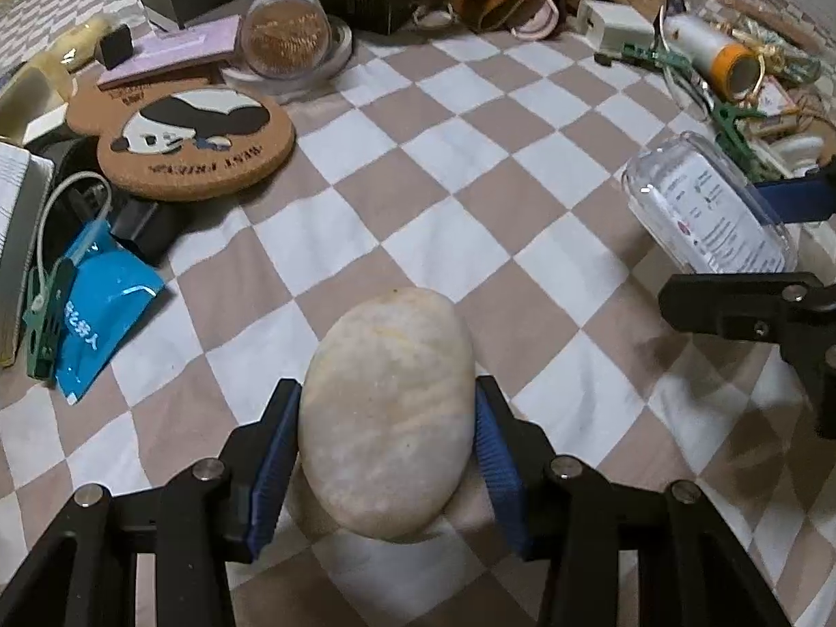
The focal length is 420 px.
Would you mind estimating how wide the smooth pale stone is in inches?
1.7 in.
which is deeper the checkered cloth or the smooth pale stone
The checkered cloth.
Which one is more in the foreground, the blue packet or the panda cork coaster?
The blue packet.
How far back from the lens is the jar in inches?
7.3 in.
